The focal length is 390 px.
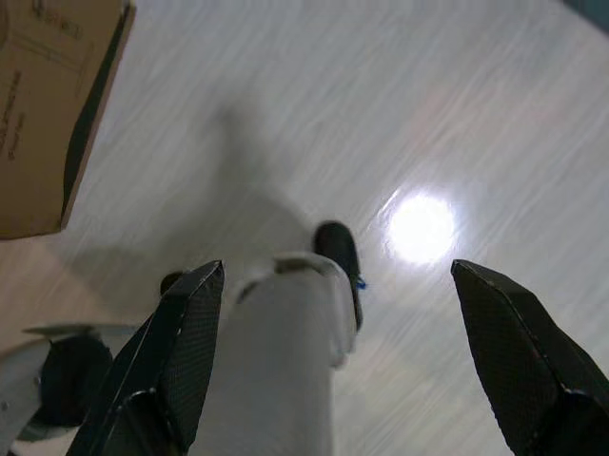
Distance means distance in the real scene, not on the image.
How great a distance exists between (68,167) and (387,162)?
50.9 cm

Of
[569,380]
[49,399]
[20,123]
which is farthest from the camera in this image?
[20,123]

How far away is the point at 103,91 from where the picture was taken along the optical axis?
0.620m

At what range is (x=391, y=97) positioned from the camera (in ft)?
1.863

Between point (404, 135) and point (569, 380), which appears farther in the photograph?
point (404, 135)

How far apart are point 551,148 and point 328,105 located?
332 mm

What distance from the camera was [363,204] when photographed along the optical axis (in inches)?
23.36

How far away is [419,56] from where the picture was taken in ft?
1.831

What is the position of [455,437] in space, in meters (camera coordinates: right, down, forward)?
(0.249, 0.358, 0.635)

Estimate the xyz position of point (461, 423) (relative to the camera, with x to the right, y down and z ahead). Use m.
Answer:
(0.259, 0.333, 0.631)

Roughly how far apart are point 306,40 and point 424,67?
17.8 centimetres

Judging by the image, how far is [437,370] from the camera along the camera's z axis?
62.6 cm

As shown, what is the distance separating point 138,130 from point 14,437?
446mm

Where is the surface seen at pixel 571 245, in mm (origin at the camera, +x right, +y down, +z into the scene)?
(403, 37, 580)

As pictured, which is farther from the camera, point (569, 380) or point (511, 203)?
point (511, 203)

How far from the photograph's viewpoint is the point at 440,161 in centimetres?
57.9

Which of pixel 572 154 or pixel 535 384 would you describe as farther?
pixel 572 154

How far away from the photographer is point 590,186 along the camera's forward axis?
56.4 cm

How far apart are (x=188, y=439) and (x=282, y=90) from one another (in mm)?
559

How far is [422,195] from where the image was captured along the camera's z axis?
0.587 metres

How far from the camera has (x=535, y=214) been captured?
0.579 m

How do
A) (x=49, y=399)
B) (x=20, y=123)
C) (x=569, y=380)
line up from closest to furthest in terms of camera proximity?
1. (x=569, y=380)
2. (x=49, y=399)
3. (x=20, y=123)
